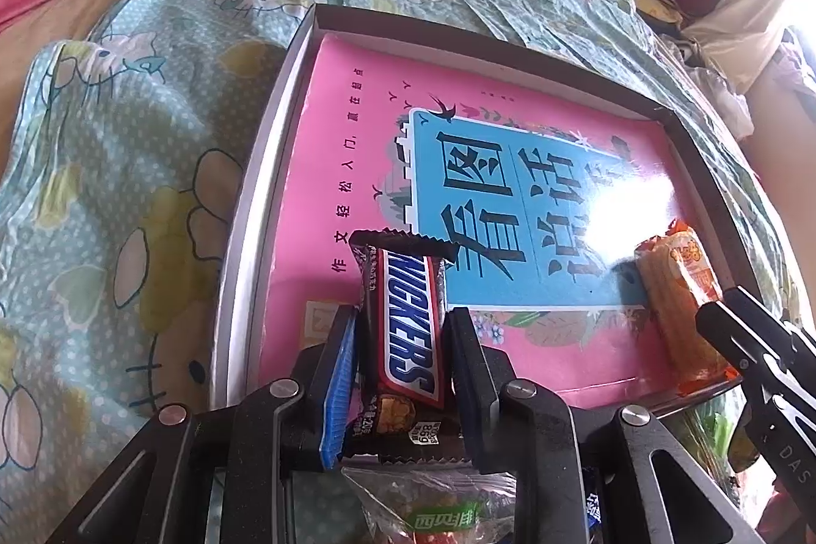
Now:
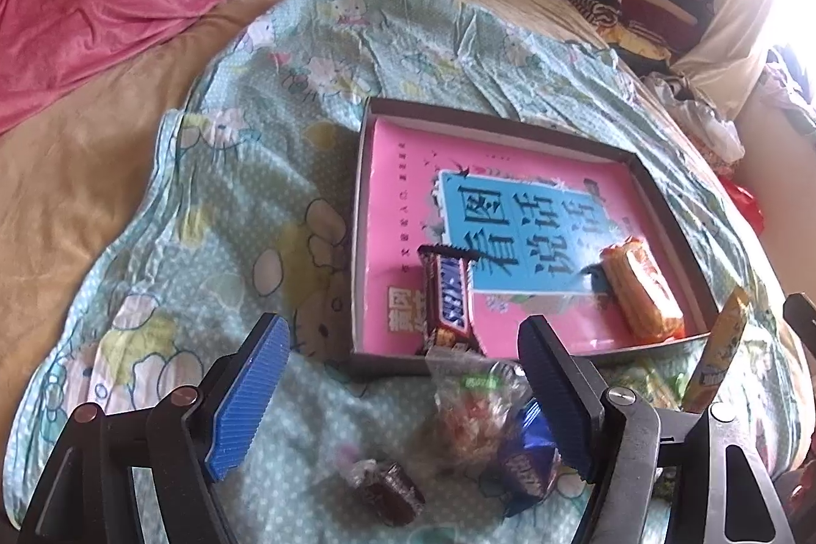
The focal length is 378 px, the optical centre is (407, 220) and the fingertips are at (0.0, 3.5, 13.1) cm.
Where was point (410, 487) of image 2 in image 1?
out of view
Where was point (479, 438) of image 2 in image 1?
out of view
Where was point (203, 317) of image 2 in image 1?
[41, 339]
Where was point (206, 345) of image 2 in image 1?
[38, 384]
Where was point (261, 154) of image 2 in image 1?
[142, 87]
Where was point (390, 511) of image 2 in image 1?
out of view
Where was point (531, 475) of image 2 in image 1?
out of view
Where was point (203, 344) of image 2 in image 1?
[35, 381]
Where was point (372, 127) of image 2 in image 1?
[317, 46]
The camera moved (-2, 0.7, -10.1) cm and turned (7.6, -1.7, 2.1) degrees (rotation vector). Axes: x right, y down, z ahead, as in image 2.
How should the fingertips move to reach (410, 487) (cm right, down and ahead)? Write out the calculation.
In image 1: out of view, so can't triangulate
Depth by eye ≈ 14.4 cm
Right of the camera ≈ 0.1 cm
Down from the camera ≈ 12.4 cm
Offset = (right, down, depth) - fingertips = (0.1, 12.4, 14.4) - (0.0, 3.5, 13.1) = (0.1, 8.9, 1.3) cm
Between the fingers? no
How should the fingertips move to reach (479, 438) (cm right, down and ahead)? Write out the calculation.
In image 1: out of view, so can't triangulate
Depth by eye ≈ 15.3 cm
Right of the camera ≈ 3.4 cm
Down from the camera ≈ 10.2 cm
Offset = (right, down, depth) - fingertips = (3.4, 10.2, 15.3) - (0.0, 3.5, 13.1) = (3.4, 6.7, 2.2) cm
Between the fingers? no
